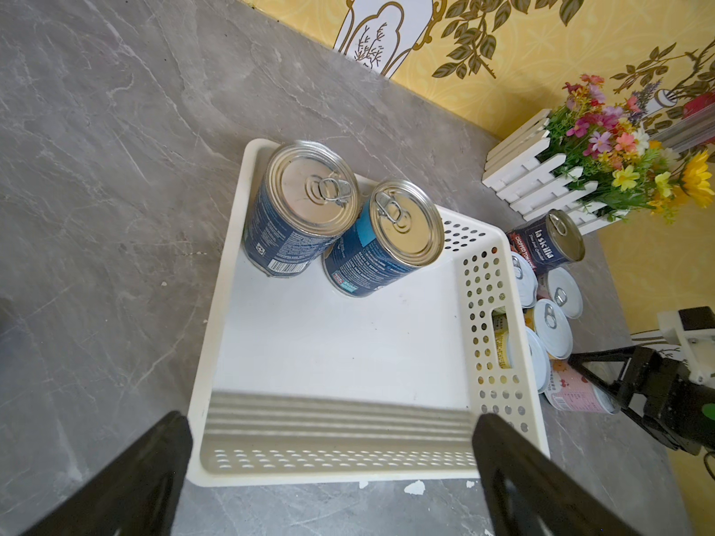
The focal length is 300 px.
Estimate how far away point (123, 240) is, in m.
0.280
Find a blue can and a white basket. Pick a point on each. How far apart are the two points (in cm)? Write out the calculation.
Blue can: at (392, 242), depth ≈ 27.0 cm
White basket: at (344, 389), depth ≈ 31.9 cm
Gap in the image plane ≈ 14.9 cm
Depth gap = 31.9 − 27.0 = 4.9 cm
Straight-line distance = √(gap in the image plane² + depth gap²) = √(14.9² + 4.9²) = 15.7 cm
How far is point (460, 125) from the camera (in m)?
0.597
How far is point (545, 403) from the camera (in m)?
0.439
